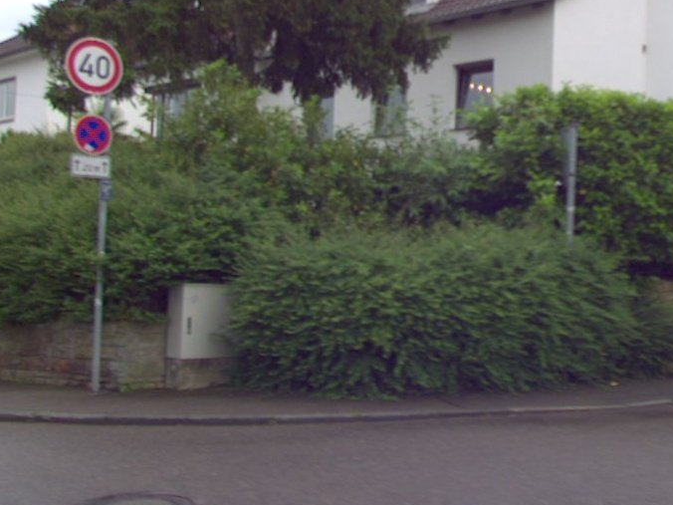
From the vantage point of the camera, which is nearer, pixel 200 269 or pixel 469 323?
pixel 469 323

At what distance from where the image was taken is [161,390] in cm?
1141

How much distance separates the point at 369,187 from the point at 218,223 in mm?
2348

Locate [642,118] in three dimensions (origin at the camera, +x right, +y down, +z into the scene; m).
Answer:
(3.88, -1.65, 12.20)

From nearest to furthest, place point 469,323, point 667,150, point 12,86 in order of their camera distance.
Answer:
point 469,323
point 667,150
point 12,86

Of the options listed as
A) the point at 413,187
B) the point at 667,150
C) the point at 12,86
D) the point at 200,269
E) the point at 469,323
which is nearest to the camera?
the point at 469,323

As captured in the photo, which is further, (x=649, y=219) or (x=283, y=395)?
(x=649, y=219)

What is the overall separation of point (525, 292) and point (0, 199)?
8.18m

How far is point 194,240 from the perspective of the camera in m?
11.3

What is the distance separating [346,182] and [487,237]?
3304 millimetres

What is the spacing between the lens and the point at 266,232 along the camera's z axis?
11.6m

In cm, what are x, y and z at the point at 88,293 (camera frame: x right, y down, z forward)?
(-274, 44, 1154)

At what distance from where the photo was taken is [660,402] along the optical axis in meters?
10.7

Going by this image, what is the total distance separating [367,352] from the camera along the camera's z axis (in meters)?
10.5

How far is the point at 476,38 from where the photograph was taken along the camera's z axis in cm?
2061

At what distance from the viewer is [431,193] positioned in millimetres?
13190

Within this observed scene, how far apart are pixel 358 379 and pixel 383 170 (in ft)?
14.3

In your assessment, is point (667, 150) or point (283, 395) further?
point (667, 150)

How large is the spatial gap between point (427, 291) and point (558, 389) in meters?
2.10

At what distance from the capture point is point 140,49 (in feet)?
50.7

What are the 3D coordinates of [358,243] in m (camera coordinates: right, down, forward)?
(0.26, -0.09, 10.88)

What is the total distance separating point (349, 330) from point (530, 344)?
2115 mm

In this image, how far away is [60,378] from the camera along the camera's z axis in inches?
467
